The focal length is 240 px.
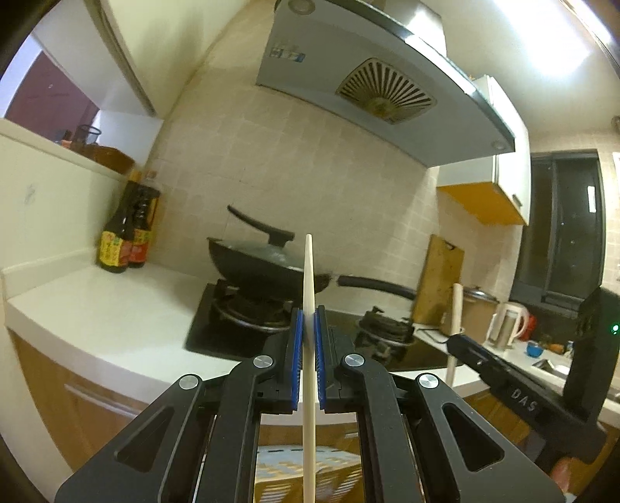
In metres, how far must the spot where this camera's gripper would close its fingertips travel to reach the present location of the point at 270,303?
0.470

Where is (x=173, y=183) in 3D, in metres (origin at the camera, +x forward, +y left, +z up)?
(0.713, 0.480, 0.258)

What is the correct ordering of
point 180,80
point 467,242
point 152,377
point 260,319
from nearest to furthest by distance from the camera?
point 152,377
point 260,319
point 180,80
point 467,242

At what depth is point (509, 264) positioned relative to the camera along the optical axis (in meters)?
1.117

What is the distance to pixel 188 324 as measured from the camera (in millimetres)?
404

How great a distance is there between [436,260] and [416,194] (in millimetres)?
355

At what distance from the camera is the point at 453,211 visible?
3.746ft

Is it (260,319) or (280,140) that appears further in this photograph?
(280,140)

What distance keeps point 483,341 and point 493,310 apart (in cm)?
15.0

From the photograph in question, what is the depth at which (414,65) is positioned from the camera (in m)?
0.461

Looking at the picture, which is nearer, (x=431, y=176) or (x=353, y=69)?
(x=353, y=69)

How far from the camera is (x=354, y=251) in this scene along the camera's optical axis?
3.184 ft

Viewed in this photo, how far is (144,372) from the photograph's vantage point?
21.8 centimetres

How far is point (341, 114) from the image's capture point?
0.858 metres

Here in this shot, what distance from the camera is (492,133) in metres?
0.570

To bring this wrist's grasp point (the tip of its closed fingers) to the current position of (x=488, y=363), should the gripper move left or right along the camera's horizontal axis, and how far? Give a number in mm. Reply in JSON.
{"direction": "right", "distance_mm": 137}

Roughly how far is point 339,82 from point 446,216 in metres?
0.875

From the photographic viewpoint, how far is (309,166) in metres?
0.864

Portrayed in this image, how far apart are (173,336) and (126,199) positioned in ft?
1.348

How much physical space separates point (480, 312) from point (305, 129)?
105.7 cm

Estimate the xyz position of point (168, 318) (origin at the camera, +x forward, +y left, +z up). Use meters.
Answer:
(0.391, 0.272, -0.120)

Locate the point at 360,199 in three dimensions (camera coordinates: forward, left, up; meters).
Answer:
(0.948, -0.209, 0.237)

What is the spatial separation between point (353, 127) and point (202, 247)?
77.9cm

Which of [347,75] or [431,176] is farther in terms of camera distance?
[431,176]

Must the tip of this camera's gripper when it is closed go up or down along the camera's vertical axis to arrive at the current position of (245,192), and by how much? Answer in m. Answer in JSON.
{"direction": "up", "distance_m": 0.265}

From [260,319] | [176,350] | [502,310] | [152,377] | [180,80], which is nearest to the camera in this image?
[152,377]

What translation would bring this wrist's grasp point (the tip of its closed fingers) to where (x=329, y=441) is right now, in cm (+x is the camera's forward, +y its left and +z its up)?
(20.1, -3.7, -29.6)
